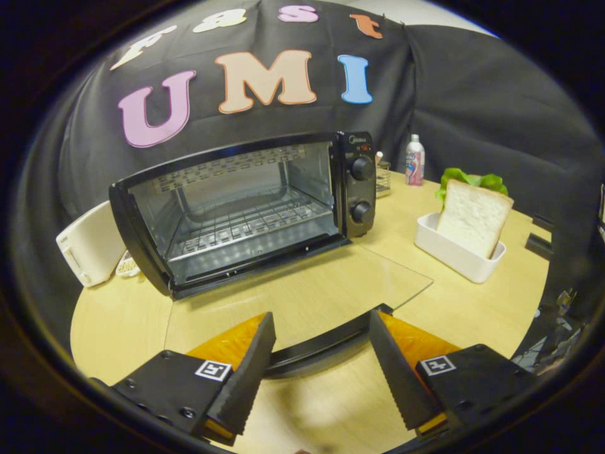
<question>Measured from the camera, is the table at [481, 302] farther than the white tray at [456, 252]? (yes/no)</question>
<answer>no</answer>
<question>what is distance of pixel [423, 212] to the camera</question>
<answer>421 millimetres</answer>
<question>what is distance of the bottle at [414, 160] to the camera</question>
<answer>567 millimetres</answer>
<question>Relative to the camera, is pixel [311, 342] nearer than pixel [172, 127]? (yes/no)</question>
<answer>yes</answer>
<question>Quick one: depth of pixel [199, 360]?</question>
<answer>64 millimetres</answer>
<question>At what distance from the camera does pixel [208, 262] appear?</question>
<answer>273 millimetres</answer>
